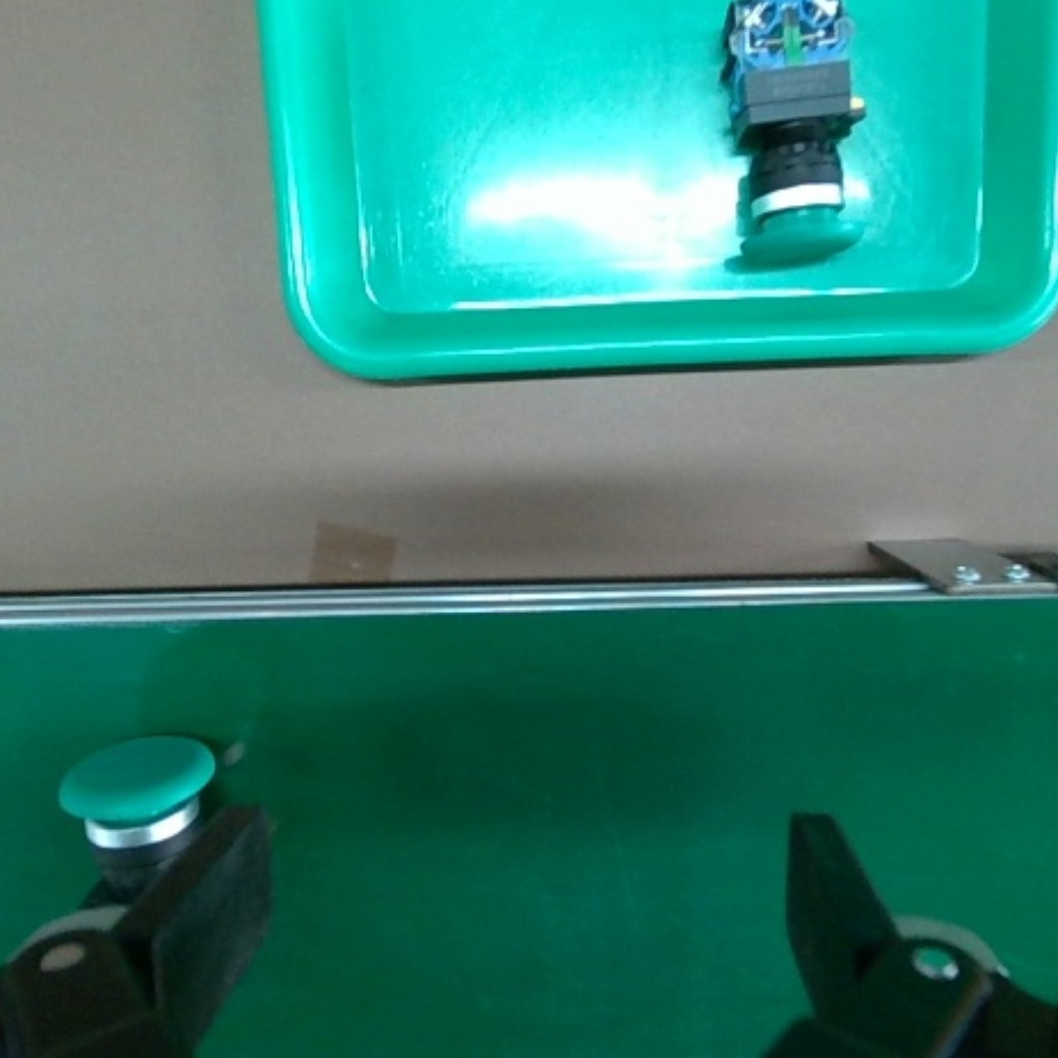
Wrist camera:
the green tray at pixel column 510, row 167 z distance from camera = 30 cm
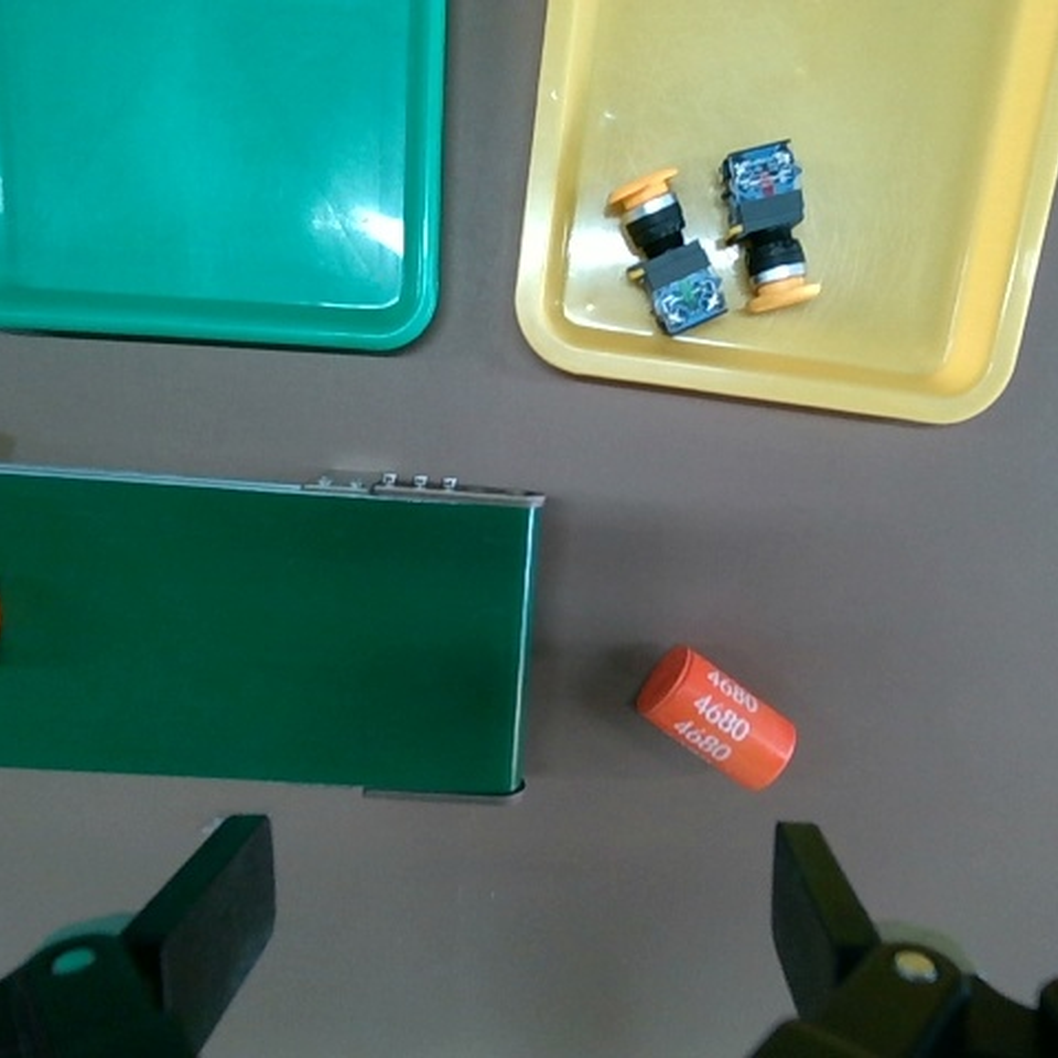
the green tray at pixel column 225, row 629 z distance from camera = 42 cm
